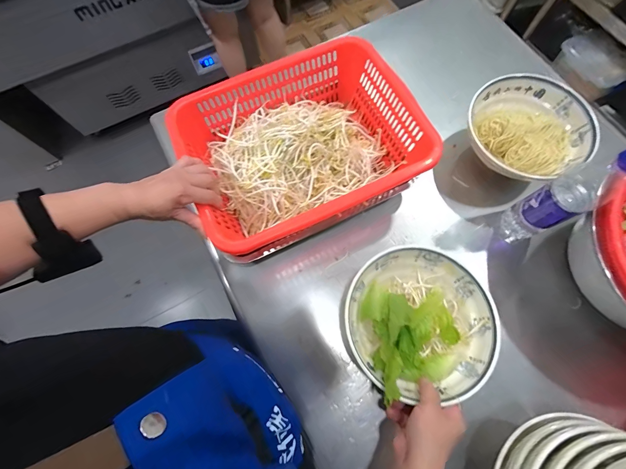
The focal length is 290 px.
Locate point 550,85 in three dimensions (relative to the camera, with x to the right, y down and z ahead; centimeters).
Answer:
(45.4, -28.5, 55.1)

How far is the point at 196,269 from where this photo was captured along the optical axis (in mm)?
1344

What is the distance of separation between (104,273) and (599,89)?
2.386 meters

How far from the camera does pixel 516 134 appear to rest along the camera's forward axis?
0.534 metres

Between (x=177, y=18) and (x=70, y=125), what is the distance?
0.791 metres

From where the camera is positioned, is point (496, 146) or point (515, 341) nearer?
point (515, 341)

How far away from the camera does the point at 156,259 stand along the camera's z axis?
1287 millimetres

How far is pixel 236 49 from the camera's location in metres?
1.328

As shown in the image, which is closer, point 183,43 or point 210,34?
point 210,34

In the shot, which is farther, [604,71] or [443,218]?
[604,71]

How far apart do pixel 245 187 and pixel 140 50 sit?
127.5 centimetres

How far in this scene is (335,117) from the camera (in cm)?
52.7

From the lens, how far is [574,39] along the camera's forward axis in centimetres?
137.1

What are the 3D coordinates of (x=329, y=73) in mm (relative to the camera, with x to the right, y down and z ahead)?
(33, -319, 572)

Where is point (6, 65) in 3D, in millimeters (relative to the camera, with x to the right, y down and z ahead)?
(-1145, -632, 1078)

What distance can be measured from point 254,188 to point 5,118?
65.01 inches

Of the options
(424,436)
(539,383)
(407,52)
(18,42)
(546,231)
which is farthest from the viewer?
(18,42)

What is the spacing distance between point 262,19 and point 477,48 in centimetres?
104.9

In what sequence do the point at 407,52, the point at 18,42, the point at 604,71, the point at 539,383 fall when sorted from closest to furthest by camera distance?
the point at 539,383 < the point at 407,52 < the point at 18,42 < the point at 604,71

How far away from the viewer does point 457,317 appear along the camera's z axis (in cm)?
44.7

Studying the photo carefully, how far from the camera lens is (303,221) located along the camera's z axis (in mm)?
422

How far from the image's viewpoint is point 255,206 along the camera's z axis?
49.3 centimetres

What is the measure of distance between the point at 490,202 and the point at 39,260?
735mm
